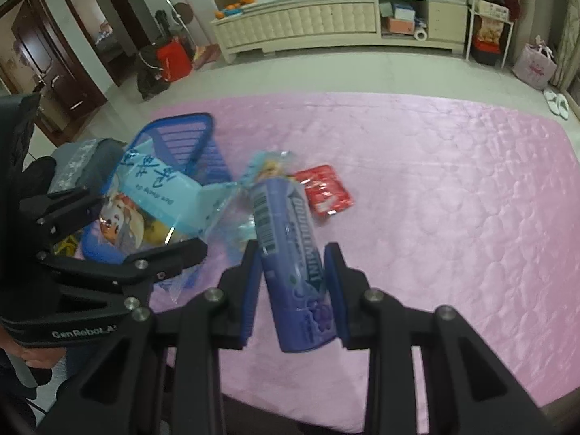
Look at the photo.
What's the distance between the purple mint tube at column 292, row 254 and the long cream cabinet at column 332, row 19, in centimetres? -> approx. 158 centimetres
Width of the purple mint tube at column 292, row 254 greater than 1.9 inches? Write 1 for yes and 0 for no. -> 0
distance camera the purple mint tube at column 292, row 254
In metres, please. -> approx. 0.10 metres
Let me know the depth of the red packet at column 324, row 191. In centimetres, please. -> approx. 35 centimetres
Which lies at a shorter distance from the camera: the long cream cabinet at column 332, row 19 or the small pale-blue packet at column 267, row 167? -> the small pale-blue packet
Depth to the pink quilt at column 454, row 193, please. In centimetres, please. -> approx. 30 centimetres
